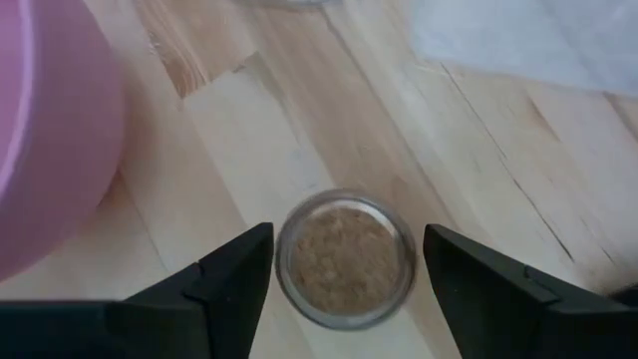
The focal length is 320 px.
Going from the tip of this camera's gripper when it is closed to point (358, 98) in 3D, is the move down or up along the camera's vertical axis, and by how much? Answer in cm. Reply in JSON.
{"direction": "up", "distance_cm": 5.5}

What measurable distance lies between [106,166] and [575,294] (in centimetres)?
14.8

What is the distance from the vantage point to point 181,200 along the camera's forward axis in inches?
5.92

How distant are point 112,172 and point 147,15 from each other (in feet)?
0.271

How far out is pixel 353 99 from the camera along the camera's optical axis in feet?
0.469

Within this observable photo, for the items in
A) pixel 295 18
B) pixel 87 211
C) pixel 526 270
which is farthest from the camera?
pixel 295 18

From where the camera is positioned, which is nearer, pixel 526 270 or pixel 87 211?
pixel 526 270

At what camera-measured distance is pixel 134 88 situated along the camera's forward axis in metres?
0.157

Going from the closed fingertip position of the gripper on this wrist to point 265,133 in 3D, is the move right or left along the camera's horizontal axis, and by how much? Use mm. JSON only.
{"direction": "left", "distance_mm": 35}

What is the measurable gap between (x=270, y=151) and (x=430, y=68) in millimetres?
78

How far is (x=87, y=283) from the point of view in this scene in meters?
0.154

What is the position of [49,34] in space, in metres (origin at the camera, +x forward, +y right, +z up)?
(0.088, -0.074, 0.040)

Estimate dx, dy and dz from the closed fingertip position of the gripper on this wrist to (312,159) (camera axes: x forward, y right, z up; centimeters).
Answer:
(3.4, -1.4, 2.8)

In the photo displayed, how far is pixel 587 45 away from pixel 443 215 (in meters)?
0.091

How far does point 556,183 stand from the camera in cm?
13.0

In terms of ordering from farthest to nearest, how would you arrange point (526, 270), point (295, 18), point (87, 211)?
point (295, 18), point (87, 211), point (526, 270)

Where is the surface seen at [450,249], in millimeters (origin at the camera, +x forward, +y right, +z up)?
(89, 36, -19)

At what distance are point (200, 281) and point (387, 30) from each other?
128 millimetres

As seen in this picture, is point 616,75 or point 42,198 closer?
point 42,198

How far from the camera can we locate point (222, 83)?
5.97 inches

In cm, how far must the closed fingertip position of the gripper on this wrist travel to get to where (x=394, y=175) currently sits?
4.2

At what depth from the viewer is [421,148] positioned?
13.8cm

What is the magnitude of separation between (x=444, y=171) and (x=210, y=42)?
0.401 ft

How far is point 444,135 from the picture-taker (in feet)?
0.449

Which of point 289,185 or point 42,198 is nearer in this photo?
point 42,198

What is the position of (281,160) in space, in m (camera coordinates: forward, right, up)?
(0.145, -0.017, 0.010)

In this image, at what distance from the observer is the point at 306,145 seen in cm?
14.4
